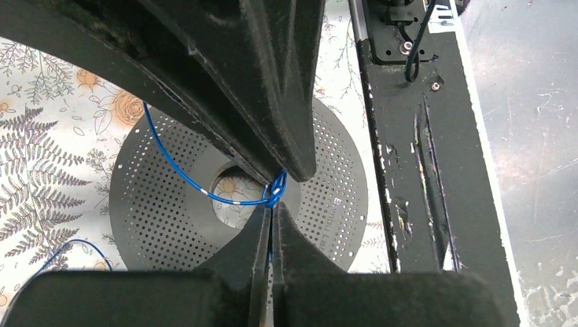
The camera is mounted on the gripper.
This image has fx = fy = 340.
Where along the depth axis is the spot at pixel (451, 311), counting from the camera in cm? Around 3.2 centimetres
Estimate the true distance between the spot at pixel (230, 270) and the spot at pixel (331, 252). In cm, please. Around 20.0 centimetres
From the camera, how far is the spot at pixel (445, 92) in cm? Around 38.2 centimetres
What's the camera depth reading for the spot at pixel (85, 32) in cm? Around 7.3 centimetres
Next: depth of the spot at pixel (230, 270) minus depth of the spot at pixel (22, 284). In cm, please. Around -20.4 centimetres
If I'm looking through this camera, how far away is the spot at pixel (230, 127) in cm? Around 10.9 centimetres
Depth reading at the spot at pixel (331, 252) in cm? Around 26.5 centimetres
